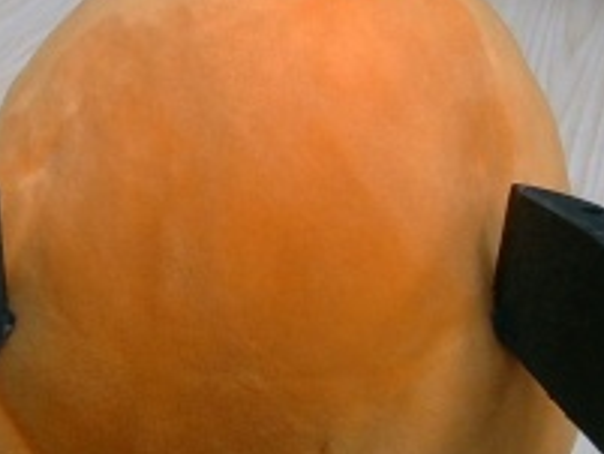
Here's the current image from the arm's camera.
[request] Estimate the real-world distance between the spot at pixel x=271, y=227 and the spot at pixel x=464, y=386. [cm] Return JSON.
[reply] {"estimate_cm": 3.6}
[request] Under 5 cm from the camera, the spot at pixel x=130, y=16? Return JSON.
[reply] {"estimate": false}
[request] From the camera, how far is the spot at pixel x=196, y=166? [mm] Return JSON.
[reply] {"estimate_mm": 87}
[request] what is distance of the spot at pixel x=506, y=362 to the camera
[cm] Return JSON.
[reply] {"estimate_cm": 10.3}
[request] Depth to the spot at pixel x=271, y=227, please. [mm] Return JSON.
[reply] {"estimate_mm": 88}
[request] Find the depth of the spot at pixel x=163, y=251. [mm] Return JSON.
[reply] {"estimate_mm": 88}
